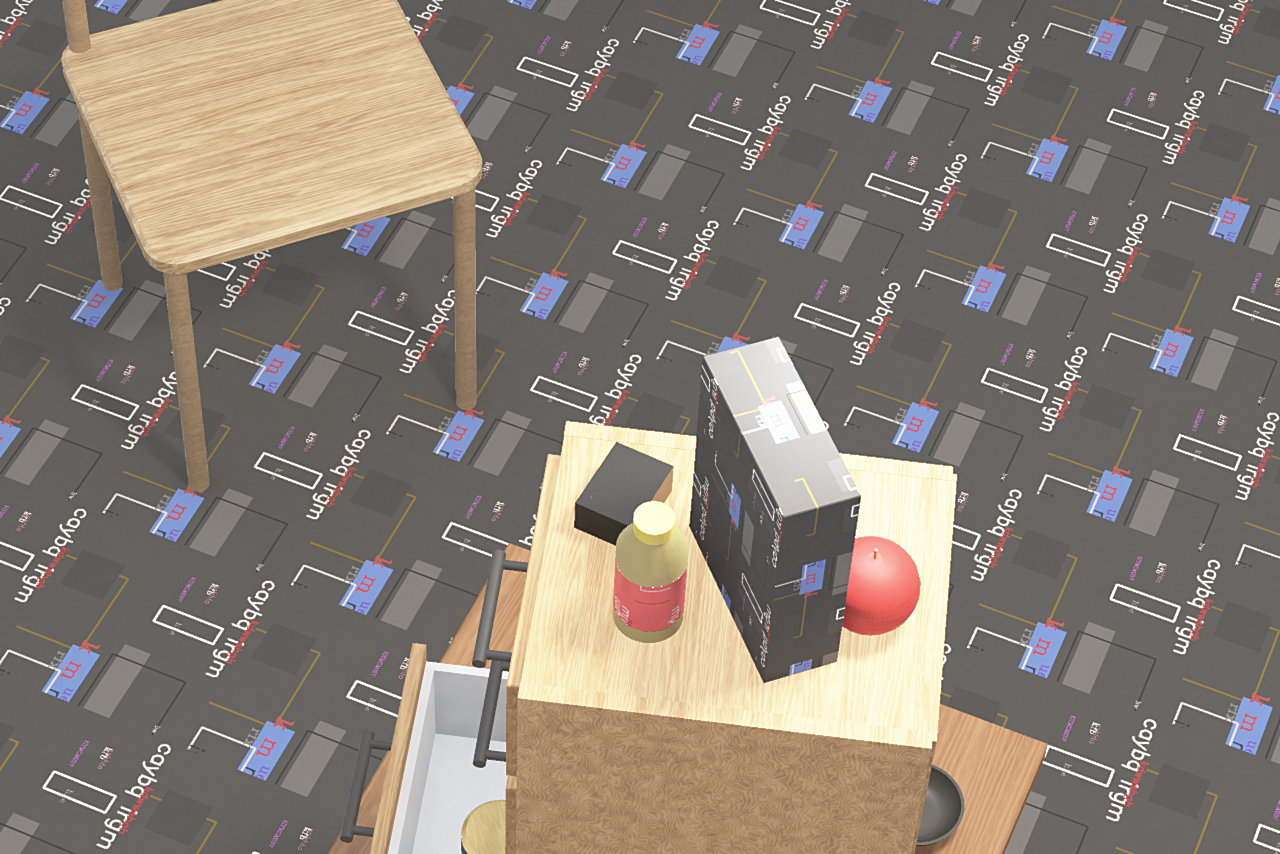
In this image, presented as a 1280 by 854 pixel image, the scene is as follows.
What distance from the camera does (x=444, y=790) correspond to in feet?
9.200

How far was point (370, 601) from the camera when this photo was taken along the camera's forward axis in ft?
13.542

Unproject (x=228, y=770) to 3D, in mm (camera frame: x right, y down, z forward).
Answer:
(-510, 426, 3958)

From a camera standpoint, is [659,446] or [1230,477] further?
[1230,477]

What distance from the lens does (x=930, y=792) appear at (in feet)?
9.852

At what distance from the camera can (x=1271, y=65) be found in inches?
189.45

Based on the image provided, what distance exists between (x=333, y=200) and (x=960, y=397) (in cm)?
95.8

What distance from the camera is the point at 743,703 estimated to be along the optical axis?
2.365 metres

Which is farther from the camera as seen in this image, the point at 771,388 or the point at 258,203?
the point at 258,203

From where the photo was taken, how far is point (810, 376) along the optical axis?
439.4 cm

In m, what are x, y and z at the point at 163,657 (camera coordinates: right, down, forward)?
(-0.606, 0.293, 4.061)

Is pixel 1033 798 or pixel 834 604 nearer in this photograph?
pixel 834 604

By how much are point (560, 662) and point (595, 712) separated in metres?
0.048

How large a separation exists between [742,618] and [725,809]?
0.527ft

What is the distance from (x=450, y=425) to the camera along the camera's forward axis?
14.161 feet

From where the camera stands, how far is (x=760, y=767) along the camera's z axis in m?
2.393

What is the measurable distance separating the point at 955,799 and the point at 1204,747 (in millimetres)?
1128

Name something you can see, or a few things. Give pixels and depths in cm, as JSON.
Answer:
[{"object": "block", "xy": [621, 491], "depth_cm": 244.5}]
